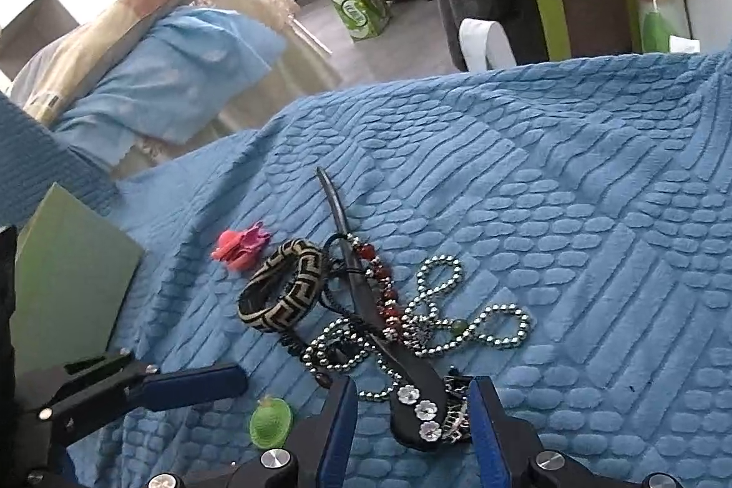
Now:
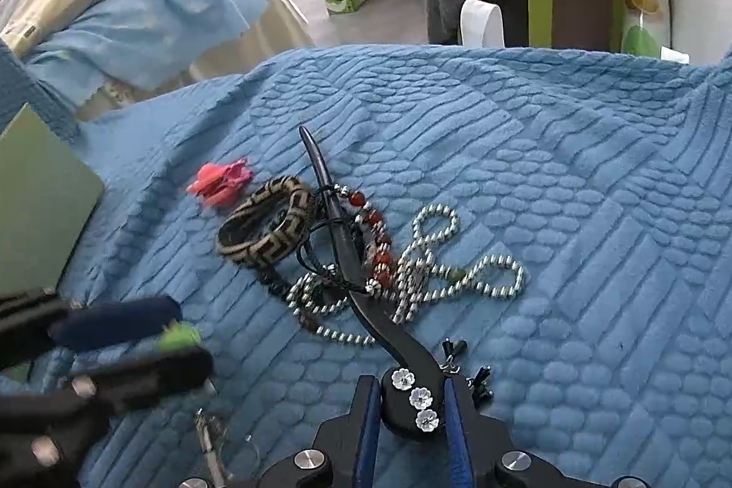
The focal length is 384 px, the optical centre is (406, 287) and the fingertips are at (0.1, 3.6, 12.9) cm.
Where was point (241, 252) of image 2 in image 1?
[258, 319]
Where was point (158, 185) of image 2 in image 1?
[187, 251]
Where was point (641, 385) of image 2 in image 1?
[656, 427]
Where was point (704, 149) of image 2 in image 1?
[723, 149]
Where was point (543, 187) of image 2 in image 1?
[550, 220]
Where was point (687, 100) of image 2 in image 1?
[700, 94]
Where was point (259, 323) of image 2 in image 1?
[283, 380]
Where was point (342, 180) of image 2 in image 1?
[352, 233]
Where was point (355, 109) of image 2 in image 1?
[360, 158]
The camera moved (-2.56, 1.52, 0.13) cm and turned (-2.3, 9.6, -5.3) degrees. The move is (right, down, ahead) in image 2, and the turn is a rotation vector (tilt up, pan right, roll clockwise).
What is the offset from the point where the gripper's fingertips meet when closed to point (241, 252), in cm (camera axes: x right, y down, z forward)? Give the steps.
In image 1: (258, 319)
Lens distortion: small
Corrected for the turn = (258, 319) rotated by (2.3, -9.6, 5.3) degrees = (177, 287)
Parallax in x = 177 - 241 = -64 px
Pixels from centre = 177 - 406 = -229 px
Depth = (focal length × move right - pixels from centre × move ahead) / parallax = (384 × (-2.56) - (-229) × 0.13) / (-64) = (-983.04 - (-29.77)) / (-64) = -953.27 / (-64) = 14.9 cm
Right of the camera ≈ -6.9 cm
Down from the camera ≈ -1.4 cm
Offset = (right, down, depth) - fingertips = (-6.9, -1.4, 14.9) - (0.1, 3.6, 12.9) = (-7.0, -5.0, 2.0) cm
Would closing now pinch that exact spot? no
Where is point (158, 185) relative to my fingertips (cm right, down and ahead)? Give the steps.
In image 1: (187, 251)
Lens distortion: too large to triangulate
Depth by eye ≈ 19.7 cm
Right of the camera ≈ -15.5 cm
Down from the camera ≈ -6.3 cm
Offset = (right, down, depth) - fingertips = (-15.5, -6.3, 19.7) - (0.1, 3.6, 12.9) = (-15.6, -9.9, 6.8) cm
Would closing now pinch that exact spot? no
